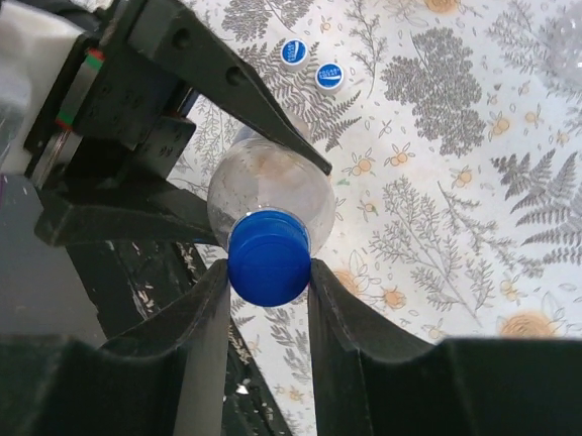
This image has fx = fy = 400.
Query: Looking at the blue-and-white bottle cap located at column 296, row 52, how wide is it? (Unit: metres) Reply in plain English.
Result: A gripper closing on the blue-and-white bottle cap located at column 296, row 52 needs an opening of about 0.031 m.
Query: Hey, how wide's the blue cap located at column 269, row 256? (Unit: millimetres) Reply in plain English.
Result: Measured across, the blue cap located at column 269, row 256 comes to 28 mm.
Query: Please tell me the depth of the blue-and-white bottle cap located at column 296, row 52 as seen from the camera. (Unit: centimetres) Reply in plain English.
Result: In this image, the depth of the blue-and-white bottle cap located at column 296, row 52 is roughly 40.9 cm.
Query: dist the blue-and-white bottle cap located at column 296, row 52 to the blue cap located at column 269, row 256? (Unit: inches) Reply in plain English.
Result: The blue cap located at column 269, row 256 lies at a distance from the blue-and-white bottle cap located at column 296, row 52 of about 13.0 in.
